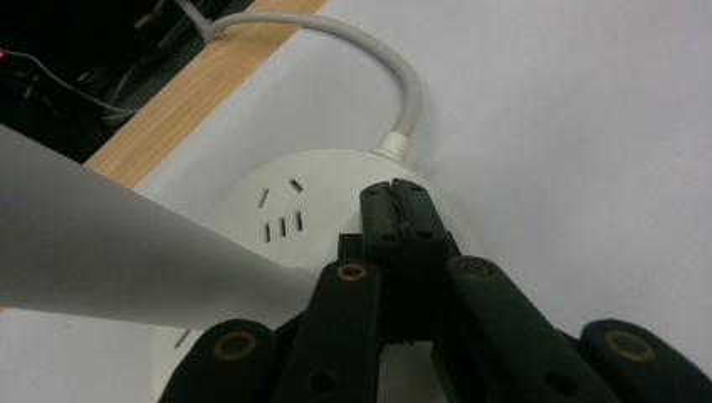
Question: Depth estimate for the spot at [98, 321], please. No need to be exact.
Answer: 8 inches

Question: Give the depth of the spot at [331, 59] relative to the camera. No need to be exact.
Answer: 8 inches

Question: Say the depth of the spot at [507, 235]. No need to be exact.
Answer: 5 inches

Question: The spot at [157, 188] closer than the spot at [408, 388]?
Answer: no

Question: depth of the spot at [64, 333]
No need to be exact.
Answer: 8 inches

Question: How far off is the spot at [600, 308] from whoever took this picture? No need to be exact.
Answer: 4 inches

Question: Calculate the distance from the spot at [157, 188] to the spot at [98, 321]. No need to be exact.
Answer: 3 inches

